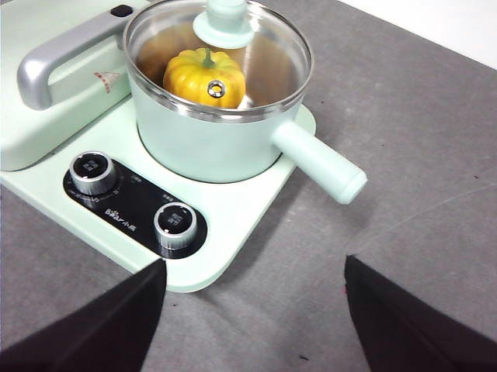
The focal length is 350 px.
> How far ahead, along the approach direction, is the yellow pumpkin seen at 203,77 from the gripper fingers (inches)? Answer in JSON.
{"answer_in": 9.4}
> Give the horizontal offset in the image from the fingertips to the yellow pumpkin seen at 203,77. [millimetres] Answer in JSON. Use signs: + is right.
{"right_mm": -48}
